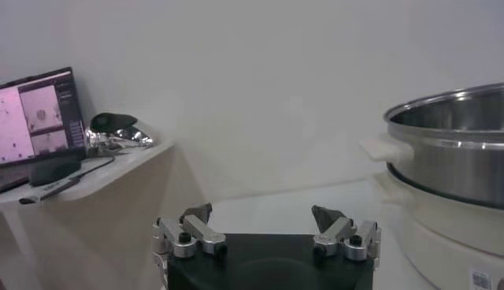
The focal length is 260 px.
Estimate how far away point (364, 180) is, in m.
0.653
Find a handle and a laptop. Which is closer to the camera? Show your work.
Handle: at (386, 149), depth: about 30.9 cm
Laptop: at (41, 116), depth: about 79.0 cm
Depths: 30.9 < 79.0
Answer: handle
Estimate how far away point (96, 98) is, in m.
0.776
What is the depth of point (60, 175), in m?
0.533
